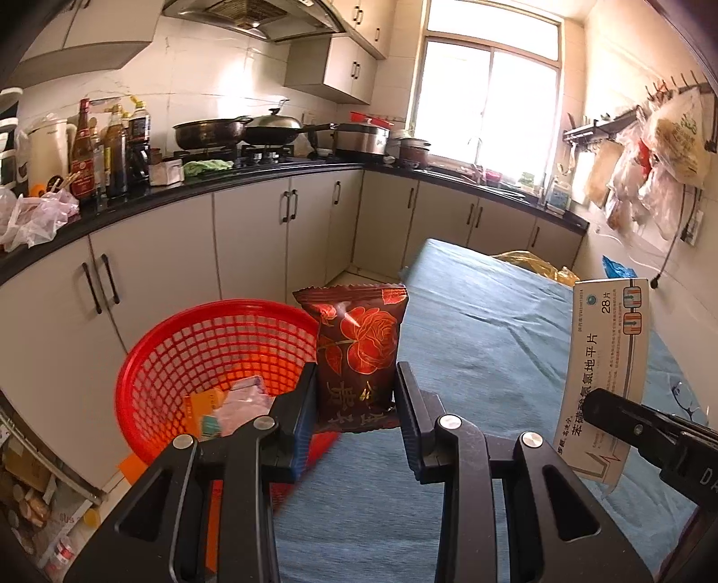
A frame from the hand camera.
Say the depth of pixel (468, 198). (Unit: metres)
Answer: ~1.440 metres.
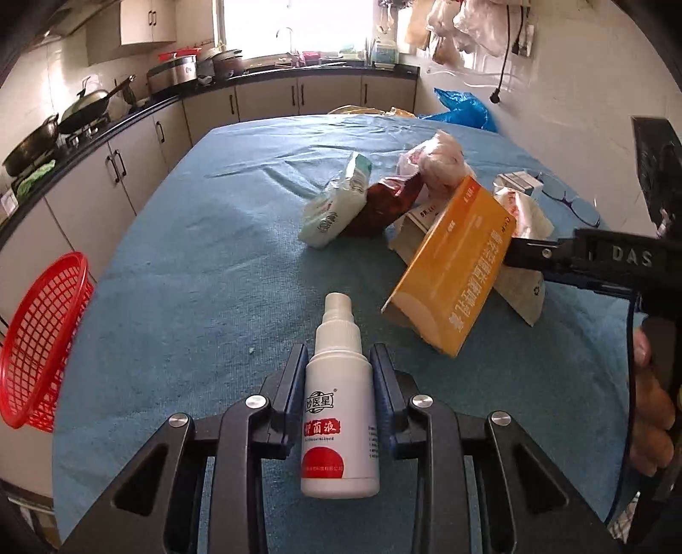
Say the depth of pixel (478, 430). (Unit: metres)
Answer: ~0.065 metres.
